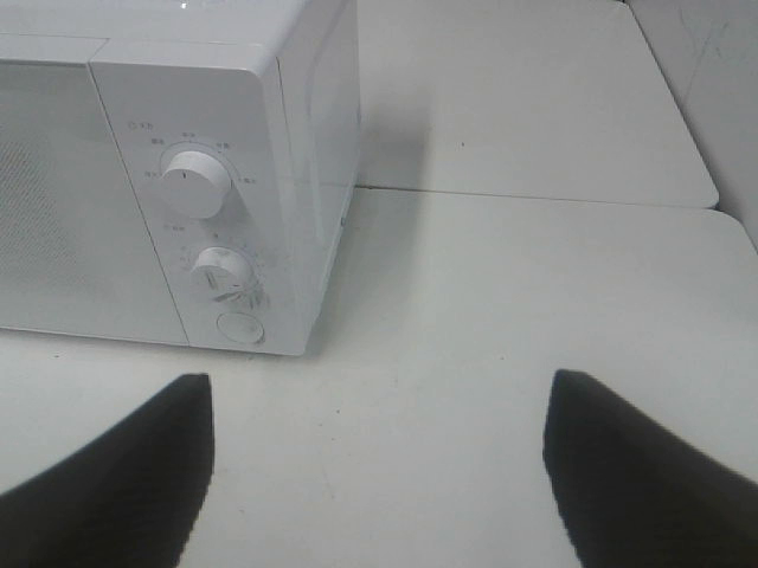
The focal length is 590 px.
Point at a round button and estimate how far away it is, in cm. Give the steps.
Position in the image: (241, 328)
Edges: (218, 328), (263, 328)
Size in pixels = 263 − 218 = 45 px
True size ≈ 3.5 cm
Distance = focal length × true size / size in pixels = 590 × 3.5 / 45 = 45.9 cm
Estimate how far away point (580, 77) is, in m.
0.814
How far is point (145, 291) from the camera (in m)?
0.426
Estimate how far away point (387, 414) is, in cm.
43.9
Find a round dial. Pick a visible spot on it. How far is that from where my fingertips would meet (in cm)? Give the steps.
Where the fingertips would meet: at (379, 415), depth ≈ 12.0 cm
Round dial: at (196, 182), depth ≈ 33.0 cm
Ahead = object depth − fingertip depth = 33.0 − 12.0 = 21.0 cm
Right of the fingertips ≈ -10.2 cm
Down from the fingertips ≈ -7.5 cm
Distance = √(ahead² + right² + down²) = √(21.0² + (-10.2)² + (-7.5)²) = 24.5 cm
